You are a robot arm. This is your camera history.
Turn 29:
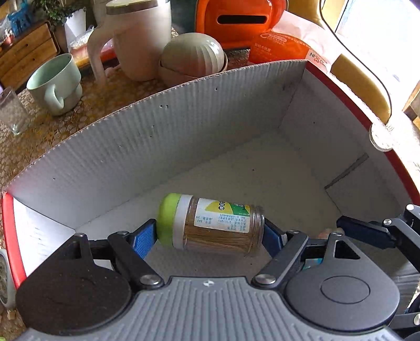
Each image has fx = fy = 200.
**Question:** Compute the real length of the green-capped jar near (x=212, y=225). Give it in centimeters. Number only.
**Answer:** 7.4

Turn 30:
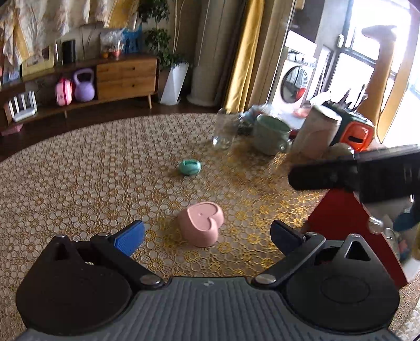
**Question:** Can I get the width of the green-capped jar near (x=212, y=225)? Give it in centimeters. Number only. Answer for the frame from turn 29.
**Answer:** 3.7

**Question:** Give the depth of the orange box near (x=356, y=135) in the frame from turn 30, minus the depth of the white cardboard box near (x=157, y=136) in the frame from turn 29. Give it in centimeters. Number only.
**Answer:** 34.1

